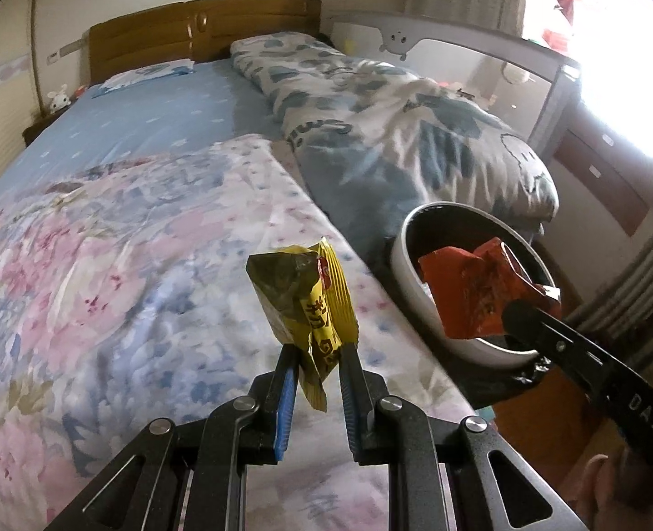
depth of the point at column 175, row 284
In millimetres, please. 208 mm from the camera.
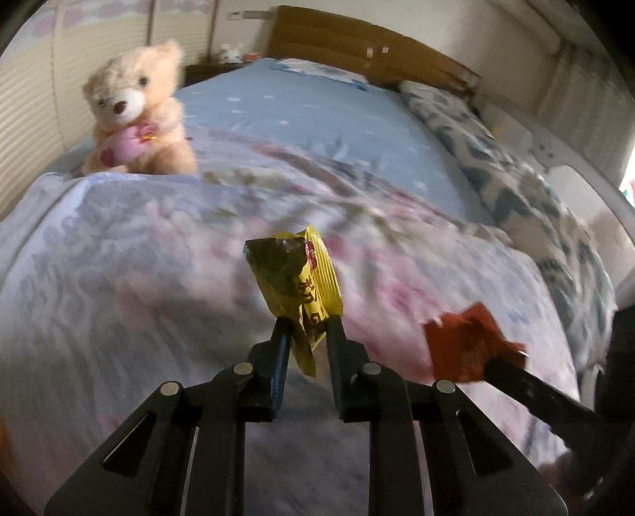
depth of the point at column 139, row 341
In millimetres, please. 127 mm from the camera.
